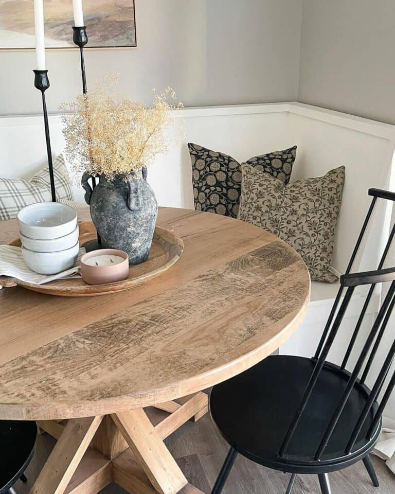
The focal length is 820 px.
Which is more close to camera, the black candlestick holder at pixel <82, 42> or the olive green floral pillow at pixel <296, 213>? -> black candlestick holder
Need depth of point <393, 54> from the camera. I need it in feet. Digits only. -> 8.6
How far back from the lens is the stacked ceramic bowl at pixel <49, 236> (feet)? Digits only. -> 6.3
